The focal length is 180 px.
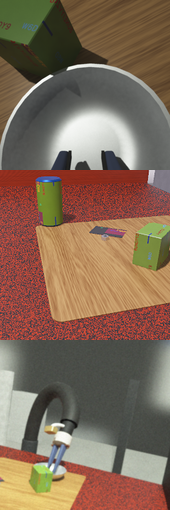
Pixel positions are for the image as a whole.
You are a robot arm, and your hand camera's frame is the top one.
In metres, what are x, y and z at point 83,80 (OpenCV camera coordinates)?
(-0.001, -0.004, 0.158)

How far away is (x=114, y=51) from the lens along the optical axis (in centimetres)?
18.6

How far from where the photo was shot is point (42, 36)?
0.139 meters

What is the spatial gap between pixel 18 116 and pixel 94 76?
71mm

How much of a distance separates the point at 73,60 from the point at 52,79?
1.77 inches

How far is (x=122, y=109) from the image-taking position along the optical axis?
15.1 centimetres

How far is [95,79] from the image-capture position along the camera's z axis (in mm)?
155

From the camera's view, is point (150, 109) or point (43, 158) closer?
point (150, 109)

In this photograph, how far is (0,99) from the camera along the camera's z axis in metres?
0.200

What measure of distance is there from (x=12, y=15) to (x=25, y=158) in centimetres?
11.6

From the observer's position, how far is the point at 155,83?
16.1 centimetres

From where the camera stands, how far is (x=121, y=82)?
0.144m

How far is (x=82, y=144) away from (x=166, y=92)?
0.082 meters

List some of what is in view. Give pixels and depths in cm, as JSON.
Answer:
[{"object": "box", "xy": [29, 34], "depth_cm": 13.4}, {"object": "bowl", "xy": [90, 123], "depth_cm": 15.8}]

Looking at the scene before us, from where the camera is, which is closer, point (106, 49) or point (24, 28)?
point (24, 28)

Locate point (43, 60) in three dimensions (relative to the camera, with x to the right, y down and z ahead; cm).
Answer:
(-3.3, -2.0, 14.9)

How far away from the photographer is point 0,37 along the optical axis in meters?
0.141

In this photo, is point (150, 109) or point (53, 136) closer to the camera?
point (150, 109)
